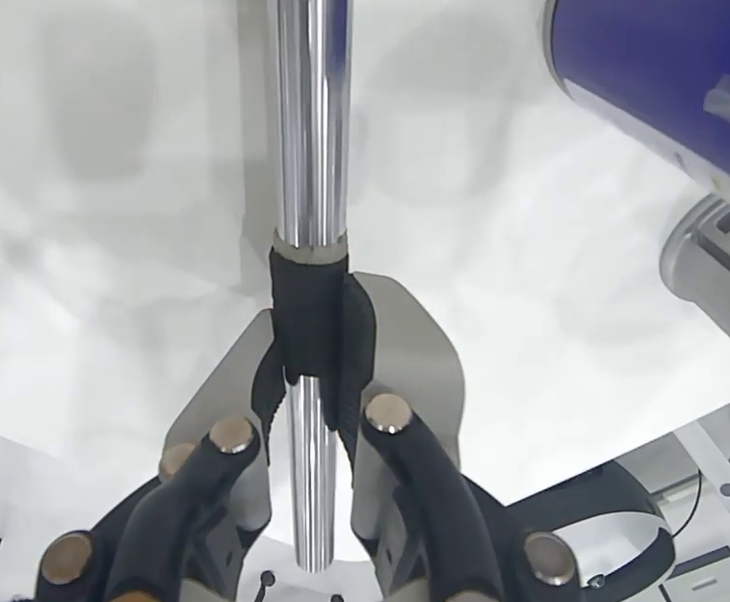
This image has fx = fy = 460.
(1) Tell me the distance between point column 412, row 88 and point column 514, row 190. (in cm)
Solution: About 4.2 centimeters
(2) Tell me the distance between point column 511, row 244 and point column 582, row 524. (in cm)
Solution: About 126.8 centimeters
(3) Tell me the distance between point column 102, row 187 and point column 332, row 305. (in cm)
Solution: About 6.7 centimeters
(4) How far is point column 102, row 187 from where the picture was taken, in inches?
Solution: About 4.5 inches
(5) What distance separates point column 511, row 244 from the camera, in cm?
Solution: About 14.2 centimeters
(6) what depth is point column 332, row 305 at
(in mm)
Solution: About 114 millimeters
